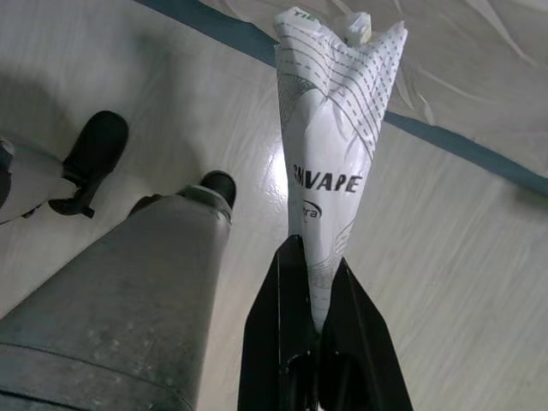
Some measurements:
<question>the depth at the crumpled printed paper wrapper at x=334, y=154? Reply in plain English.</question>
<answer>About 2.5 inches.</answer>
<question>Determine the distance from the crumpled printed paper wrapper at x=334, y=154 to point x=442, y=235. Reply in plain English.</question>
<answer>I'd say 28.4 inches.</answer>
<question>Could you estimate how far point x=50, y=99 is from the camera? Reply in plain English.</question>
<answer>Maybe 23.7 inches.</answer>
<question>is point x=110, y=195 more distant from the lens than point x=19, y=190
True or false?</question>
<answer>True</answer>
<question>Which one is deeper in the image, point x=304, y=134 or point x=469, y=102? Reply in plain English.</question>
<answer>Point x=469, y=102 sits farther back.</answer>
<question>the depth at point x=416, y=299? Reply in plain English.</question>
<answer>It's 28.8 inches away.</answer>
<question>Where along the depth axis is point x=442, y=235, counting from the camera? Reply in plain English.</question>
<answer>Depth: 27.4 inches.</answer>
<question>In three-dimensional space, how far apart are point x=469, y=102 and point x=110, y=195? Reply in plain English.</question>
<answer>It comes to 22.9 inches.</answer>
